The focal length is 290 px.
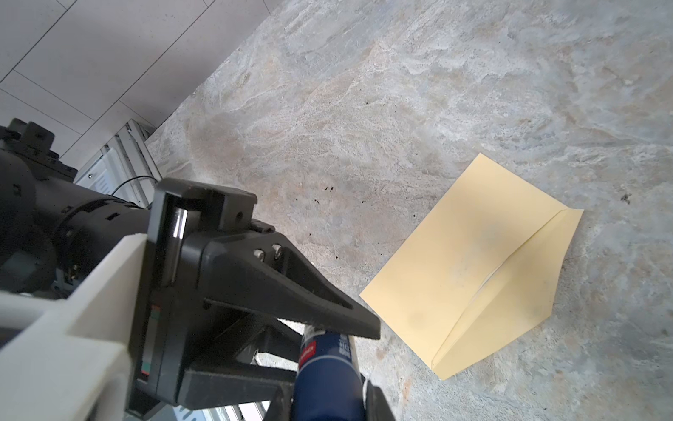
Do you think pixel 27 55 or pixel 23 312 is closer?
pixel 23 312

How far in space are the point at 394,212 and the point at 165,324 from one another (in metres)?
0.298

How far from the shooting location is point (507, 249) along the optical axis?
1.041 ft

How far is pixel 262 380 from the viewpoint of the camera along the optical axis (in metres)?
0.117

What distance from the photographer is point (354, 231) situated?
0.378 metres

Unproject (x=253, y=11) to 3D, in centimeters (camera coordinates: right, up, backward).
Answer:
(-16.9, 37.0, -61.5)

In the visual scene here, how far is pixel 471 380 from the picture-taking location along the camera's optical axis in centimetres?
28.6

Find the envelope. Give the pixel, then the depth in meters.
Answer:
(459, 266), 0.325 meters

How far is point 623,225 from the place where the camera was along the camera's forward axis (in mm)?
296

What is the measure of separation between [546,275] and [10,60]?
2.516 feet

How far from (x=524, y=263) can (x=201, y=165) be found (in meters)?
0.493

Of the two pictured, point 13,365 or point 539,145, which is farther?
point 539,145

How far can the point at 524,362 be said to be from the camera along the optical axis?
279 mm

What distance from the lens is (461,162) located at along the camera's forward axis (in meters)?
0.367

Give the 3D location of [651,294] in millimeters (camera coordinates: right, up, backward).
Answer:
(297, -74, -270)

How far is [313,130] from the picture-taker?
17.79 inches

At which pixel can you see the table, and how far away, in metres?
(379, 98), 0.435 metres

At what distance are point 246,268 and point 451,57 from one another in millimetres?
426

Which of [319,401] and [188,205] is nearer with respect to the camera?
[319,401]
